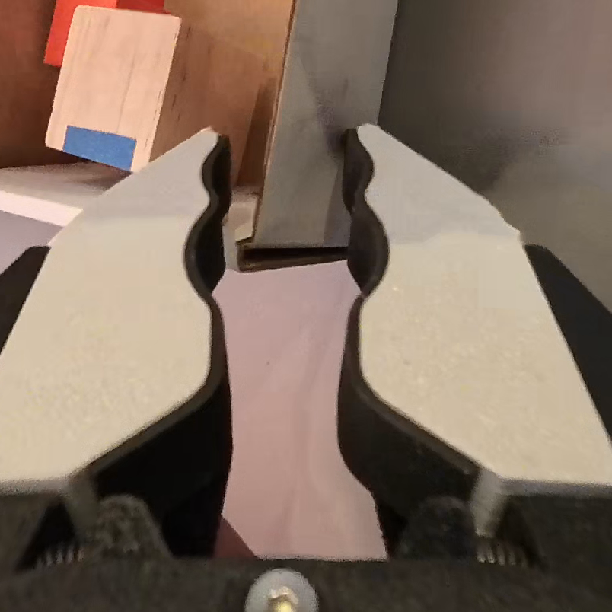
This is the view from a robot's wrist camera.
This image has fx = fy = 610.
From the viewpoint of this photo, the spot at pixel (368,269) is 9.9cm away.
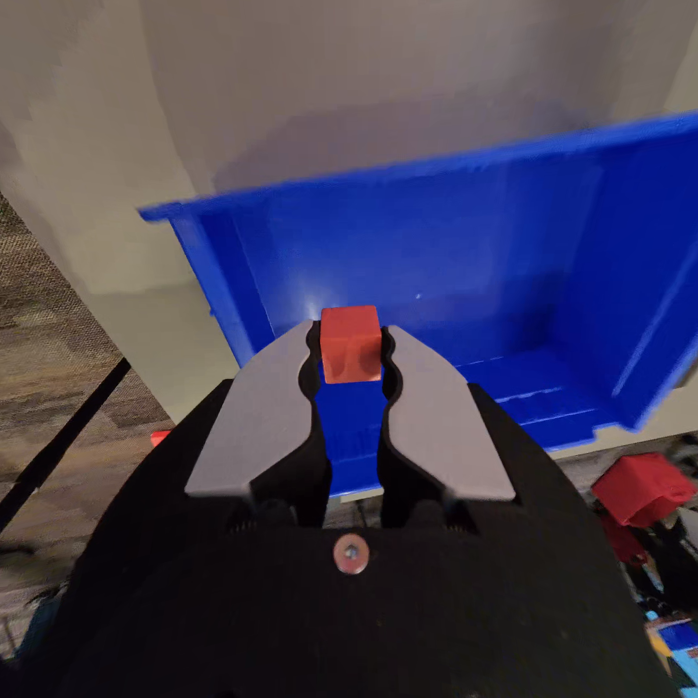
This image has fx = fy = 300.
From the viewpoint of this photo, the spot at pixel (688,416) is 42.9cm away.
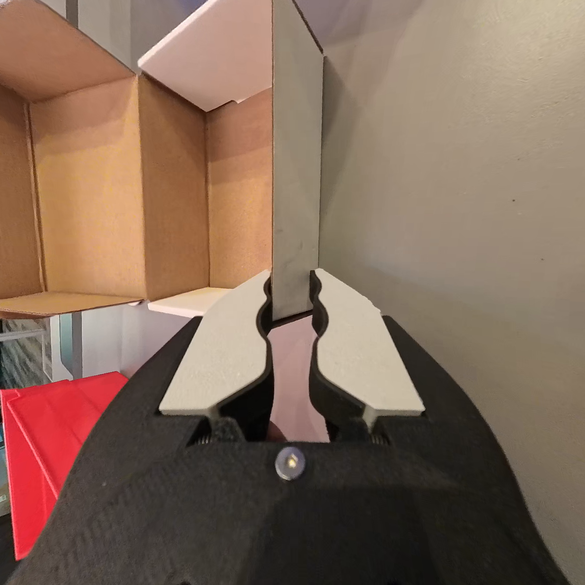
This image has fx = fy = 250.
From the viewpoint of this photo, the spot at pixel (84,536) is 4.0cm away.
